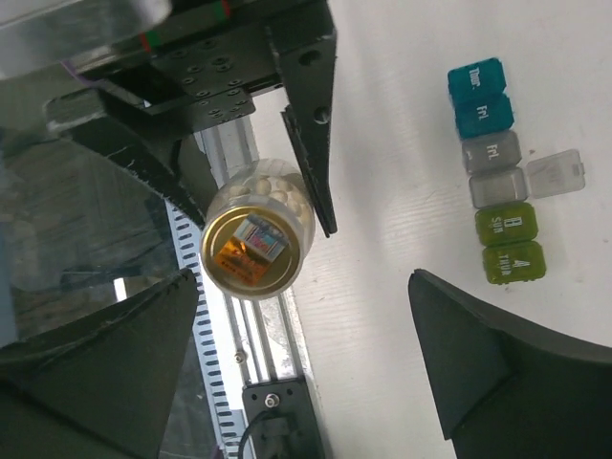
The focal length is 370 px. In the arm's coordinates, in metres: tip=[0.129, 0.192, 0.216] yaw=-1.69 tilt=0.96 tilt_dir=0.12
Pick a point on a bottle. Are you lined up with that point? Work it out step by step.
Bottle: pixel (257, 244)
Going straight down, the gripper lands at: (303, 276)
Offset right in the picture ≈ -0.013 m
Offset up in the picture ≈ 0.013 m
Picture right, in the arm's axes = (cos(yaw), sin(yaw)) = (cos(-1.69), sin(-1.69)) = (-0.119, -0.993)
Picture up, in the arm's axes = (-sin(yaw), cos(yaw)) = (0.993, -0.119)
Move = offset right × picture right + offset up × picture up = -0.013 × (-0.119, -0.993) + 0.013 × (0.993, -0.119) = (0.014, 0.011) m
Goal = tip + move = (0.129, 0.192) + (0.014, 0.011) = (0.143, 0.203) m
Distance to move = √(0.014² + 0.011²) = 0.018 m
Lined up (within 0.02 m)? 0.018 < 0.02, so yes
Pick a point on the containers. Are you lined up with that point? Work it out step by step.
Containers: pixel (498, 177)
Going straight down, the gripper lands at: (303, 276)
Offset right in the picture ≈ 0.098 m
Offset up in the picture ≈ 0.066 m
Picture right, in the arm's axes = (cos(yaw), sin(yaw)) = (cos(-1.69), sin(-1.69)) = (-0.119, -0.993)
Picture up, in the arm's axes = (-sin(yaw), cos(yaw)) = (0.993, -0.119)
Move = offset right × picture right + offset up × picture up = 0.098 × (-0.119, -0.993) + 0.066 × (0.993, -0.119) = (0.054, -0.105) m
Goal = tip + move = (0.129, 0.192) + (0.054, -0.105) = (0.183, 0.087) m
Distance to move = √(0.054² + (-0.105)²) = 0.118 m
Lined up (within 0.02 m)? 0.118 ≥ 0.02, so no
